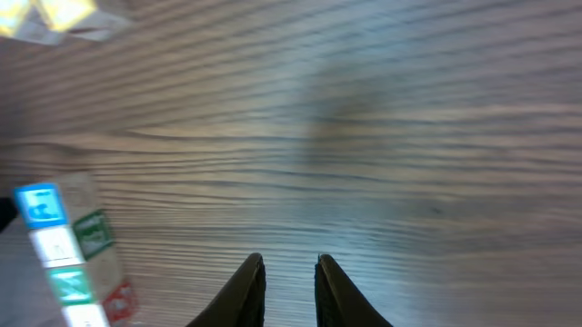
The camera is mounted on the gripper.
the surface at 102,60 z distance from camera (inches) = 7.7
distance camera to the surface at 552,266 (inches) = 6.8
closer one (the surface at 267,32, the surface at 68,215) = surface at 267,32
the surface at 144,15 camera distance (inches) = 7.2
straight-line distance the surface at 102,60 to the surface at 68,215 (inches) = 4.2
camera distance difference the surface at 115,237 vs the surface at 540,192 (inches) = 2.5
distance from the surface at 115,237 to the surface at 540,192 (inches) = 11.3
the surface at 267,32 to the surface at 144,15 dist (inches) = 3.2
